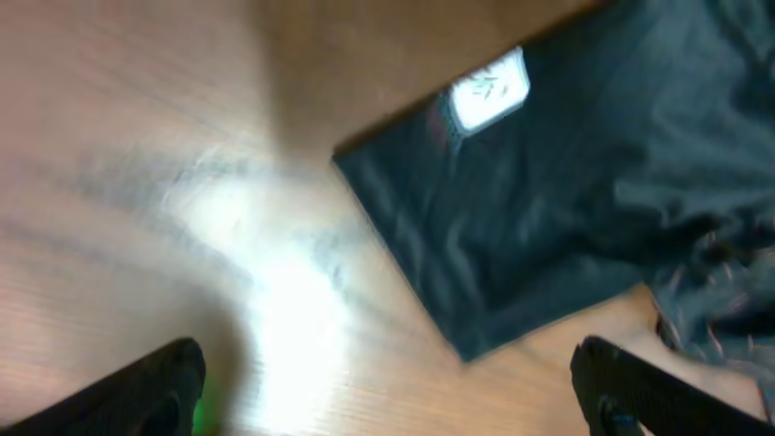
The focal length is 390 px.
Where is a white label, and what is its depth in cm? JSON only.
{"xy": [491, 90], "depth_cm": 18.6}
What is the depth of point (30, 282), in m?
0.18
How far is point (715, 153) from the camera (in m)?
0.20
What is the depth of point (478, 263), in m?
0.21
